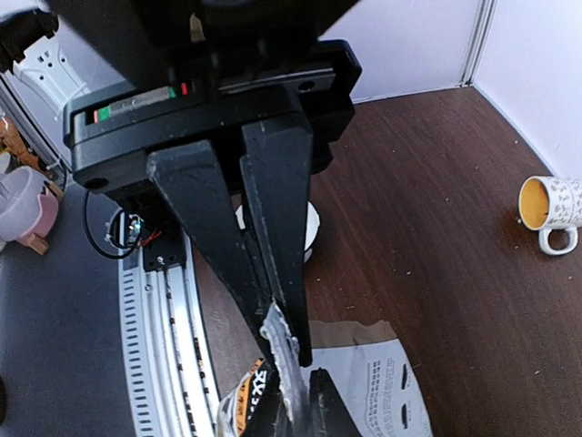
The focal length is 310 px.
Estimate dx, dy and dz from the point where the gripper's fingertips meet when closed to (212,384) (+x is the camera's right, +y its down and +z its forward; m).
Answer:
(-0.106, 0.157, 0.248)

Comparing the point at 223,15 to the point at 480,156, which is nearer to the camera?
the point at 223,15

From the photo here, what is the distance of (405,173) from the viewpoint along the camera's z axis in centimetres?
50.1

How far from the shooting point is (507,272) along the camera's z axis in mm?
389

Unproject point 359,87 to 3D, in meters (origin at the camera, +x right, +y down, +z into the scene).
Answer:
(0.140, -0.281, 0.627)

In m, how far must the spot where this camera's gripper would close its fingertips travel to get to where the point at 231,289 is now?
0.040

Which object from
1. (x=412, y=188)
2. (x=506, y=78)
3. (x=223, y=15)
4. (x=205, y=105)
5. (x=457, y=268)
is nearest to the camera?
(x=223, y=15)

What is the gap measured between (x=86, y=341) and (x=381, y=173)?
1.791ft

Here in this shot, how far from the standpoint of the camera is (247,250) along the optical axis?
0.086 m

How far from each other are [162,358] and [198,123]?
384 millimetres

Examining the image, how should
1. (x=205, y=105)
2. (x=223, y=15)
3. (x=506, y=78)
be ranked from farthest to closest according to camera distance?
(x=506, y=78) > (x=205, y=105) > (x=223, y=15)

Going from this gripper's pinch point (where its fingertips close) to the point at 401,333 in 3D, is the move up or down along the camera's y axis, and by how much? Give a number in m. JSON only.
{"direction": "down", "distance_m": 0.096}

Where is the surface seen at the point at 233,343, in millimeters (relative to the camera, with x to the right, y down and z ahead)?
(-80, 164, 370)

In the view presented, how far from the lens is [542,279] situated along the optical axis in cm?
37.4

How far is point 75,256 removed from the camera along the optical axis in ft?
1.468

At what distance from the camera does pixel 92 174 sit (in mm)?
74

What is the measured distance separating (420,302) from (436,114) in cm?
41.1

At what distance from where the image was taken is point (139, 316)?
390mm

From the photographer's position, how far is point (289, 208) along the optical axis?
0.084 m

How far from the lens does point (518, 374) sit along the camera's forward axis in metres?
0.307

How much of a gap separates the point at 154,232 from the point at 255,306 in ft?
1.376

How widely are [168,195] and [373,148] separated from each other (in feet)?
1.655

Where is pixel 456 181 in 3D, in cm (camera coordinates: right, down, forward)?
(28.1, -6.0, 48.6)

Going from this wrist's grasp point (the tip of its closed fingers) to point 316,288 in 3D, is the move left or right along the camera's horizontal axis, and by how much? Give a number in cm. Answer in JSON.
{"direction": "right", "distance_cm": 2.7}

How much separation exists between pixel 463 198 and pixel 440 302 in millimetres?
190

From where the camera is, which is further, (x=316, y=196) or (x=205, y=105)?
(x=316, y=196)

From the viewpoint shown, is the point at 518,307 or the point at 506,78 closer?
the point at 518,307
